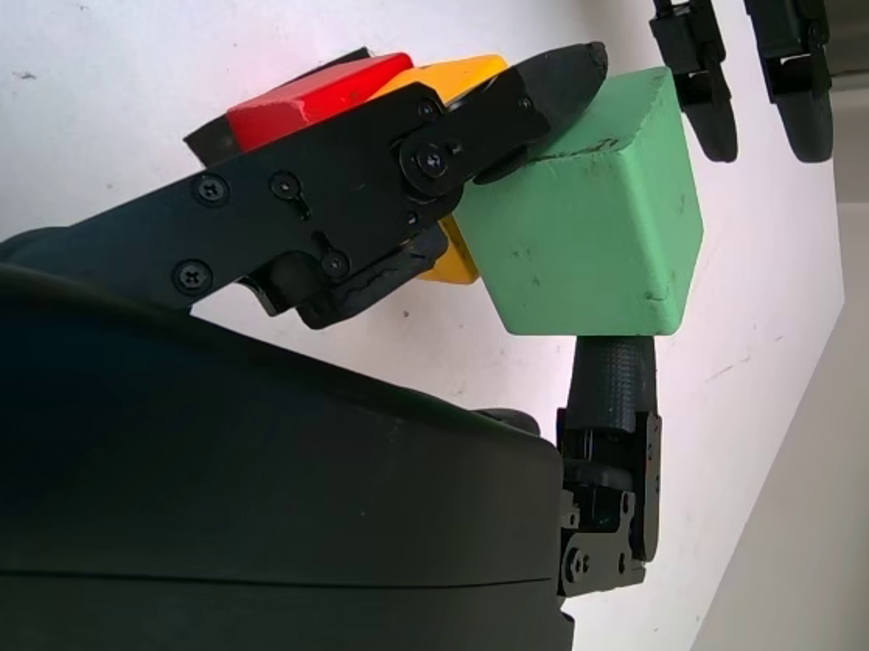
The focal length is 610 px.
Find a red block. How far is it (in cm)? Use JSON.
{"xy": [319, 97], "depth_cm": 19.0}
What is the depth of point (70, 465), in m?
0.048
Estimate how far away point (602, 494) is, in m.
0.124
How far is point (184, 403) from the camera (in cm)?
5.5
